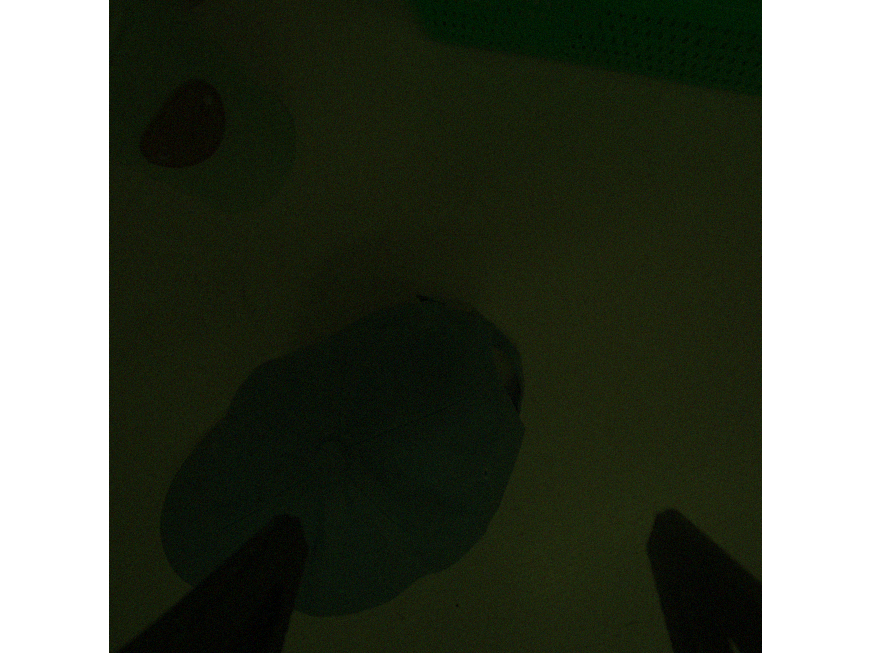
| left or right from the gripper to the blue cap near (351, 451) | Left |
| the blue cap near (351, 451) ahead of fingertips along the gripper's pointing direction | 6.5 cm |
